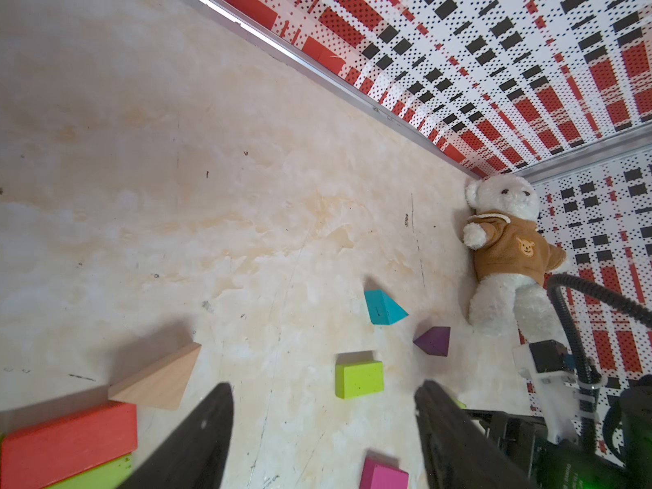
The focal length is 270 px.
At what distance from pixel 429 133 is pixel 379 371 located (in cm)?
44.6

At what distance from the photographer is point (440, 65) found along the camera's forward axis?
427mm

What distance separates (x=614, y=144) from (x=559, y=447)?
588 millimetres

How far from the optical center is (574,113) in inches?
19.83

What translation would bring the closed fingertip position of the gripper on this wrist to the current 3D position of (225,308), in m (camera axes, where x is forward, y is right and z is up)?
(0.146, -0.087, -0.003)

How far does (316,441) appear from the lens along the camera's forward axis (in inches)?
10.64

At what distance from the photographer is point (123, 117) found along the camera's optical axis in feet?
0.723

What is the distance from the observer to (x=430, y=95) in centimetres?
48.6

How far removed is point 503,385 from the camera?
1.720ft

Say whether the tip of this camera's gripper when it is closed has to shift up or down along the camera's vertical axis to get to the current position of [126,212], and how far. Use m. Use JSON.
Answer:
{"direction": "up", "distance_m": 0.072}

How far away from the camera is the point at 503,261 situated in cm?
49.0

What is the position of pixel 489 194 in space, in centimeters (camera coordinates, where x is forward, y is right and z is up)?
(55.0, 32.6, 9.4)

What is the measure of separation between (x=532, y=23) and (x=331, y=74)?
10.56 inches

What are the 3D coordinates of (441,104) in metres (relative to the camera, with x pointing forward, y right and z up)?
(0.503, 0.211, 0.241)

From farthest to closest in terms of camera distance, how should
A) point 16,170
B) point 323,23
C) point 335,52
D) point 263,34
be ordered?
point 335,52
point 323,23
point 263,34
point 16,170

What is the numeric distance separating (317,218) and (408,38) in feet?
0.919

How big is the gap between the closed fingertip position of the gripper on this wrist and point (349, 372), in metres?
0.210

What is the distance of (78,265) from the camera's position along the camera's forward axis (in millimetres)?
187

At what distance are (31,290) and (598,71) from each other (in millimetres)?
704

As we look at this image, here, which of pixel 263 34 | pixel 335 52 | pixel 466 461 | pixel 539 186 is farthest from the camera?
pixel 539 186

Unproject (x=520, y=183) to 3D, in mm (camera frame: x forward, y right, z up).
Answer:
(527, 372, 110)

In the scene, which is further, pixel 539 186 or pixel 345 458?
pixel 539 186

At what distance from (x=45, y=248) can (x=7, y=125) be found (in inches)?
3.15

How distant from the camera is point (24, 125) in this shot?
18.4cm

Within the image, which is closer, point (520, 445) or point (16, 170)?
point (16, 170)

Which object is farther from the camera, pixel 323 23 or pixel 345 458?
pixel 323 23

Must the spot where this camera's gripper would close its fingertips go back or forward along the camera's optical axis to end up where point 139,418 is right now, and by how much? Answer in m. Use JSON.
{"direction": "forward", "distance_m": 0.096}
